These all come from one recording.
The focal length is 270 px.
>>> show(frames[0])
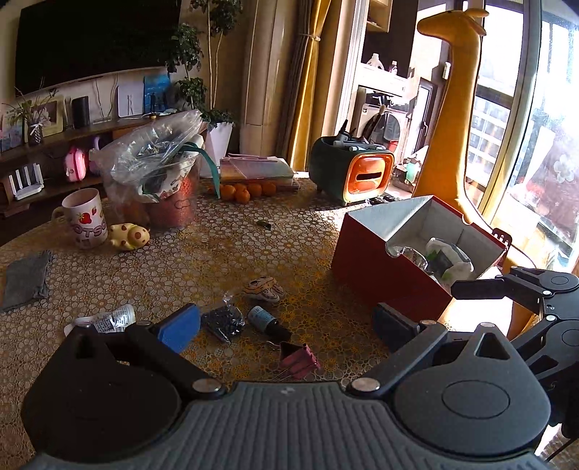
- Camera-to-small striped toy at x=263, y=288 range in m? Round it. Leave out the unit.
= 0.37
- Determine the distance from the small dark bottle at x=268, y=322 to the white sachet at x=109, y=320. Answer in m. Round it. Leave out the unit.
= 0.21
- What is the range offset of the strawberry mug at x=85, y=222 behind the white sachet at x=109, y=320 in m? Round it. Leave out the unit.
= 0.11
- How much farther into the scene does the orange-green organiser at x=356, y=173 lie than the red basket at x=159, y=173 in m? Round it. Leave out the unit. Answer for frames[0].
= 0.17
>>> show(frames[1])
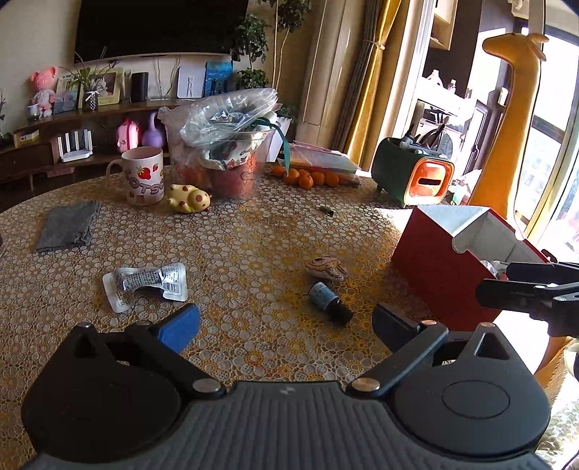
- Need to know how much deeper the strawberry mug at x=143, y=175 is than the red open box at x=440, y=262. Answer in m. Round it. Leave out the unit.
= 0.08
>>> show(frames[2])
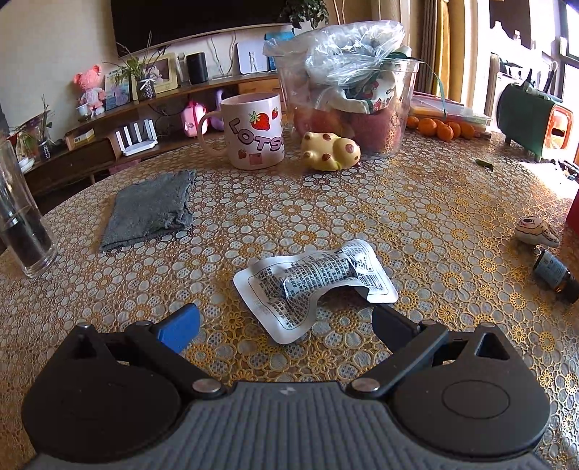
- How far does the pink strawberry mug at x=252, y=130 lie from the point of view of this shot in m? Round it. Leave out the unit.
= 0.32
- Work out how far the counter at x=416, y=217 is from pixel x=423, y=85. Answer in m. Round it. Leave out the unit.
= 1.62
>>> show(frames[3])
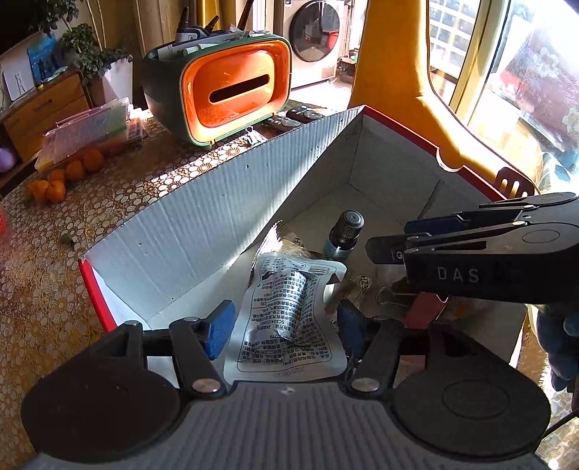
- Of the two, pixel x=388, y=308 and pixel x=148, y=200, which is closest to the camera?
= pixel x=388, y=308
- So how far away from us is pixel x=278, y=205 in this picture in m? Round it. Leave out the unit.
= 0.26
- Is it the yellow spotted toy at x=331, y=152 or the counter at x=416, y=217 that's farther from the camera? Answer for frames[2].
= yellow spotted toy
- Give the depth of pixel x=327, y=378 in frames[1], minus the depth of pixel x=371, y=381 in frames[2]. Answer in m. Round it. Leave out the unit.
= 0.19
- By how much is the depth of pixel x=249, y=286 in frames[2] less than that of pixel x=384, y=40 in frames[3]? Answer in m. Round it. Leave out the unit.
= 0.24
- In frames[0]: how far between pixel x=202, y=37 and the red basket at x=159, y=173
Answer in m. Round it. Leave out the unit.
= 1.58
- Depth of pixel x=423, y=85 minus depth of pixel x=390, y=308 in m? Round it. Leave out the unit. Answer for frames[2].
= 1.22
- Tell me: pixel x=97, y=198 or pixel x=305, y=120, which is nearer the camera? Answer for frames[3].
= pixel x=97, y=198
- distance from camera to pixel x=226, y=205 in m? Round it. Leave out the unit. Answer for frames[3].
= 0.20
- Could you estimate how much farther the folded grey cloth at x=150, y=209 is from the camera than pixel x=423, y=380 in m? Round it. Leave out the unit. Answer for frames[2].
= 0.23
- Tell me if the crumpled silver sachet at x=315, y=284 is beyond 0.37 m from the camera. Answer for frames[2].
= no
